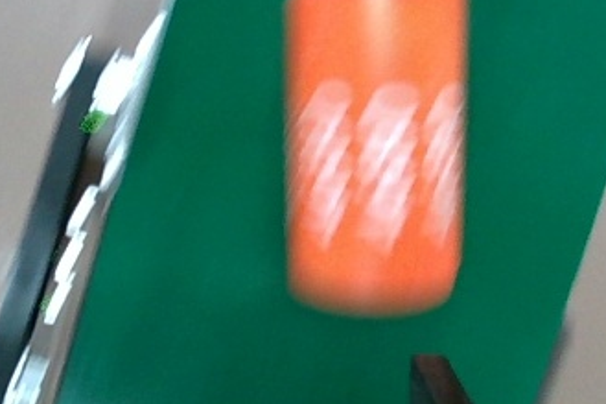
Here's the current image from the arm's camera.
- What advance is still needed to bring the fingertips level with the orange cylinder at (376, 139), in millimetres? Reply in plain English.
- To be level with the orange cylinder at (376, 139), the gripper must still advance 36 millimetres.
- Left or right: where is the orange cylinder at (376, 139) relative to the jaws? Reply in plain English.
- The orange cylinder at (376, 139) is positioned to the gripper's right.
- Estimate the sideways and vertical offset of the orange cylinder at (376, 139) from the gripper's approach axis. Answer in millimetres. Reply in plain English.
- To line the gripper up with the orange cylinder at (376, 139) in its own frame, it should move 45 millimetres to the right and 50 millimetres up.
